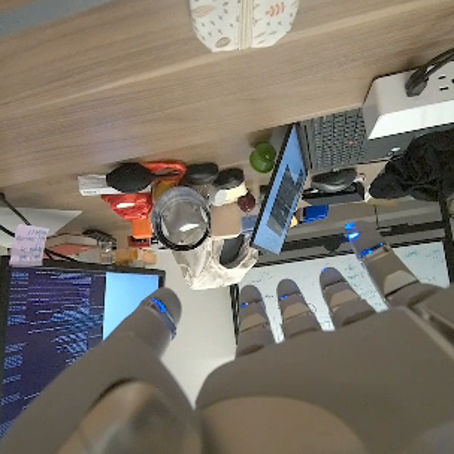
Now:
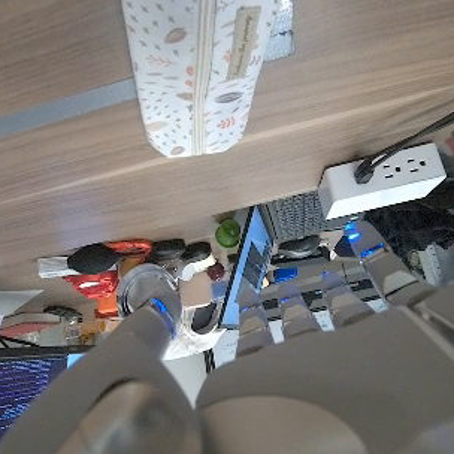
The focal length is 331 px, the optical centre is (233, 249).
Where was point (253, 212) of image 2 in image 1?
[290, 133]
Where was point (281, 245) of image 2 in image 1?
[315, 178]
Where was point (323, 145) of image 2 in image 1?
[375, 48]
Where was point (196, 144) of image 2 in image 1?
[242, 34]
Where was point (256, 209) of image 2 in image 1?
[294, 129]
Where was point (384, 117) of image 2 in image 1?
[449, 13]
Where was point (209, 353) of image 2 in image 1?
[235, 288]
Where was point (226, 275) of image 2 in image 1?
[256, 208]
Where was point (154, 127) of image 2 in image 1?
[201, 13]
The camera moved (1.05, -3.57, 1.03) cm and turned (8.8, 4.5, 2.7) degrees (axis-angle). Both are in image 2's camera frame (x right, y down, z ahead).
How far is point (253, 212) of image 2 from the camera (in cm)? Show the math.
In image 1: (290, 133)
Lens distortion: small, but non-square pixels can throw off triangulation
Depth: about 53.5 cm
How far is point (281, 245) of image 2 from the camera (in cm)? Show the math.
In image 1: (315, 178)
Lens distortion: small, but non-square pixels can throw off triangulation
Depth: about 90.0 cm
